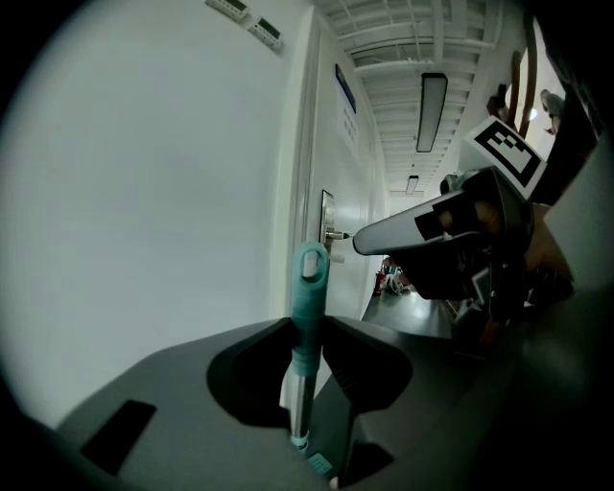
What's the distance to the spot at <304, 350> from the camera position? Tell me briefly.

The distance from the camera to the spot at <304, 350> is 9.6 centimetres.

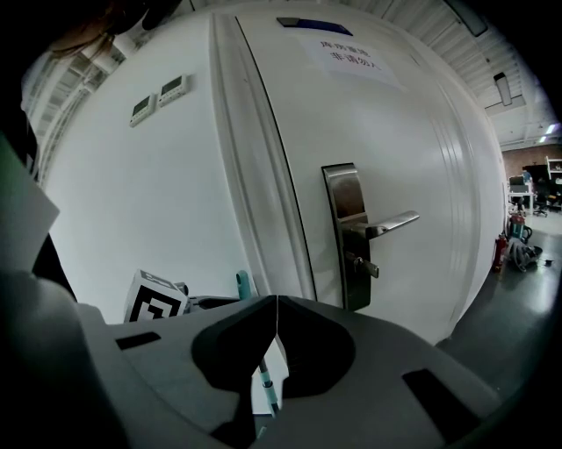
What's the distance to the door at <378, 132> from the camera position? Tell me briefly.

The distance from the camera to the door at <378, 132> is 22.6 centimetres.

